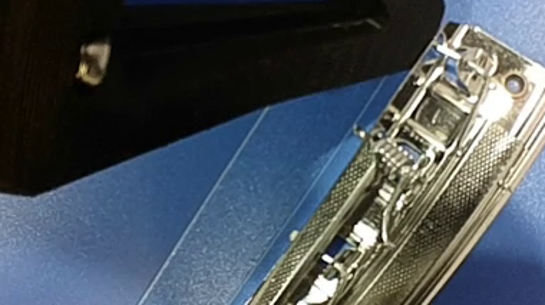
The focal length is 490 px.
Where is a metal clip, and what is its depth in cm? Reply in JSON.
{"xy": [448, 152], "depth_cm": 9.5}
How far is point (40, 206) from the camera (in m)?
0.117
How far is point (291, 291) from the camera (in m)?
0.101
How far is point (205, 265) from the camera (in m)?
0.114
